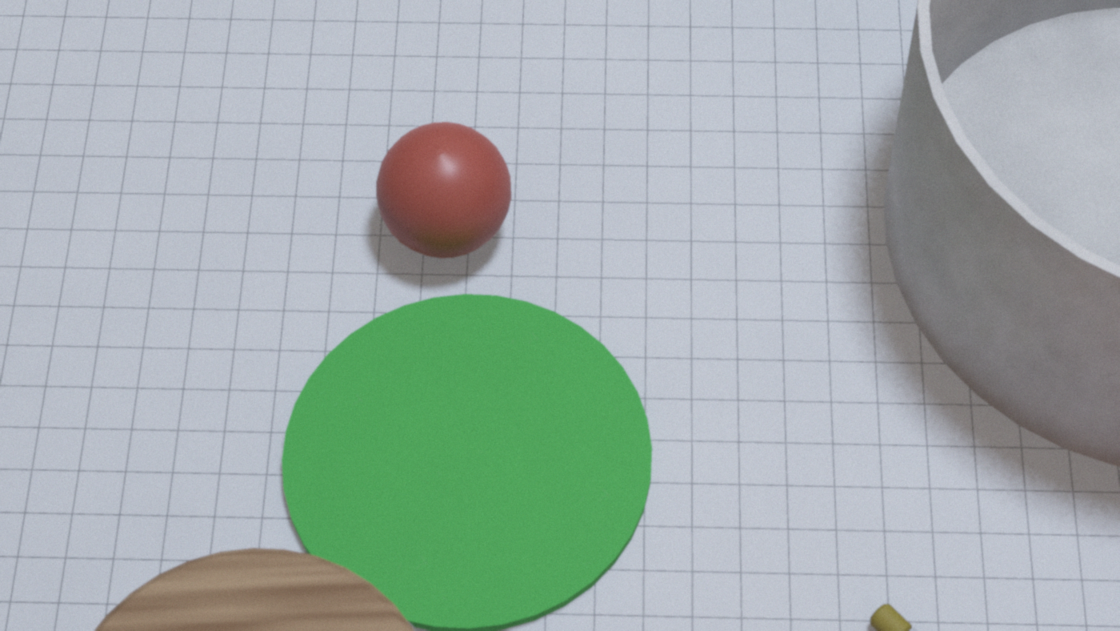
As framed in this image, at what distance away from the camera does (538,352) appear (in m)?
0.622

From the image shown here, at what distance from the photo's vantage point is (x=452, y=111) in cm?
67.0

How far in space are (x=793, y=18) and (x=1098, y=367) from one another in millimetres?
175

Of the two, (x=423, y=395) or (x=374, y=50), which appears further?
(x=374, y=50)

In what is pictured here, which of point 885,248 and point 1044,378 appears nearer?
point 1044,378

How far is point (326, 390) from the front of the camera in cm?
61.7

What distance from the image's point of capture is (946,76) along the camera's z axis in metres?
0.667

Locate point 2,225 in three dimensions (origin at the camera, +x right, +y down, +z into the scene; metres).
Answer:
(-0.168, -0.027, 0.650)

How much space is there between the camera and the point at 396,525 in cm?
59.6

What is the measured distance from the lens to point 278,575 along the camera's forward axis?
0.460 m

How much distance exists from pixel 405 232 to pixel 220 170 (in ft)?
0.242

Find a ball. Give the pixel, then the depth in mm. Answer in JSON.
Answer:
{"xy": [443, 190], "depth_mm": 612}

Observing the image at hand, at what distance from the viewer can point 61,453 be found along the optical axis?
2.008 feet

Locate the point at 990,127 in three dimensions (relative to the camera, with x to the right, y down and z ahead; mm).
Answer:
(132, -58, 660)

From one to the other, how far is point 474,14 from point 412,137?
82mm

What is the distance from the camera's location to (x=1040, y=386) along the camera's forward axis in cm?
59.0

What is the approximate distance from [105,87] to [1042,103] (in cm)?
29.2

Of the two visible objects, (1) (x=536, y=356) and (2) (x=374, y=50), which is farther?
(2) (x=374, y=50)
